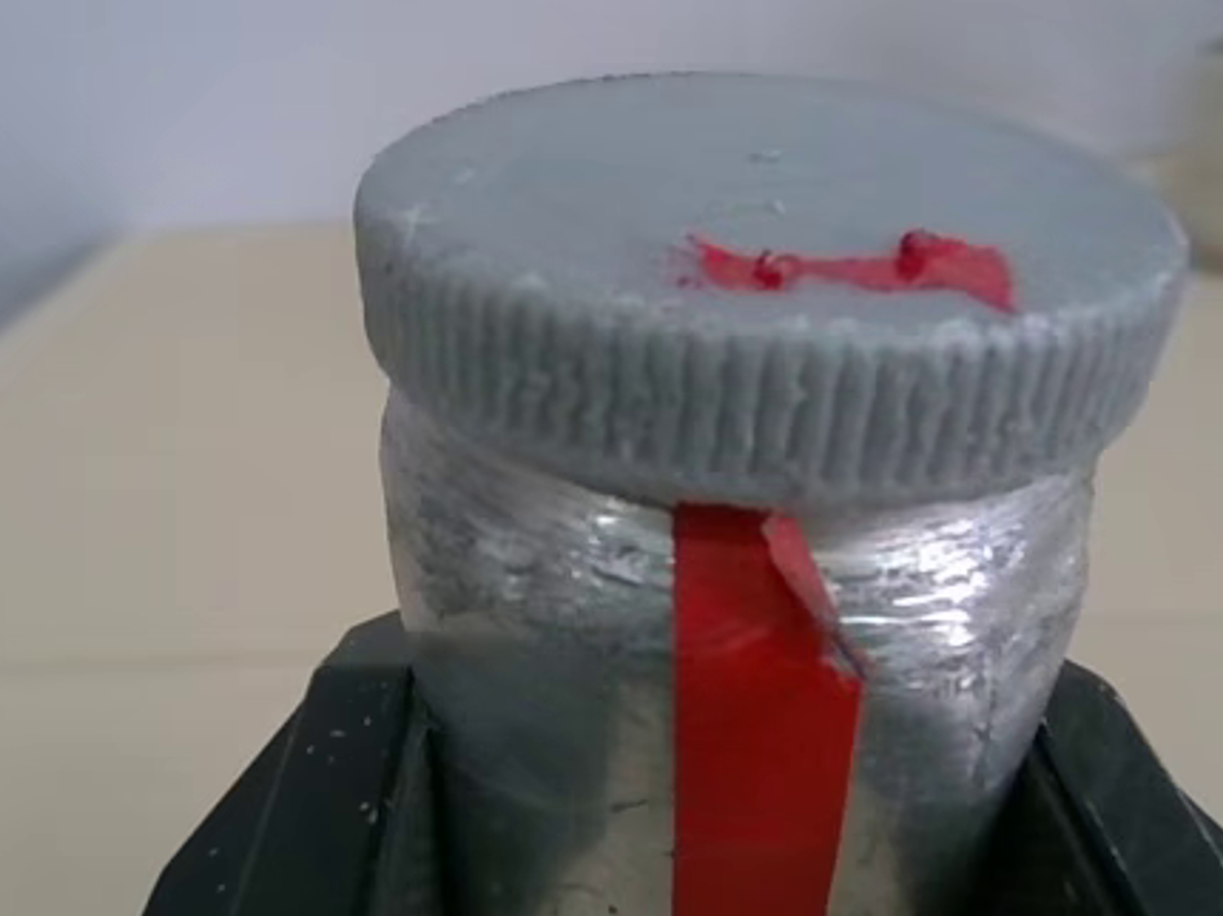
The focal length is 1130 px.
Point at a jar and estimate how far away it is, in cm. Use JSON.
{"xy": [732, 823], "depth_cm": 6.3}
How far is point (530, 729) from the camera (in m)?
0.065
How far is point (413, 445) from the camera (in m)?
0.065
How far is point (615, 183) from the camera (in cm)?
6.7
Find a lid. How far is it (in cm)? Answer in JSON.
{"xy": [772, 280], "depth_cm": 5.8}
